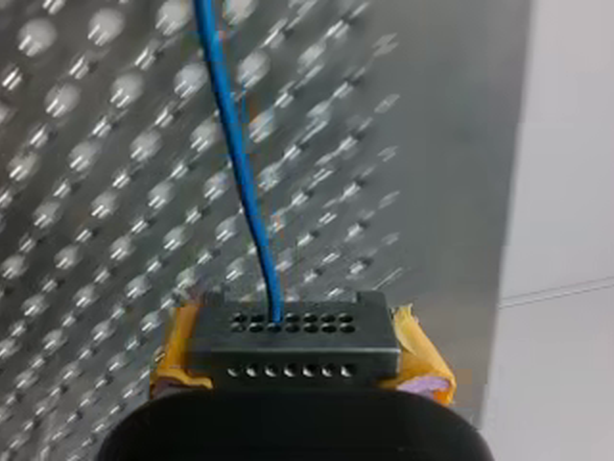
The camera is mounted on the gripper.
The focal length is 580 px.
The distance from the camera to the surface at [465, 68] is twenty centimetres.
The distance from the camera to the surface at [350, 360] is eleven centimetres.
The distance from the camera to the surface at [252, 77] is eighteen centimetres.
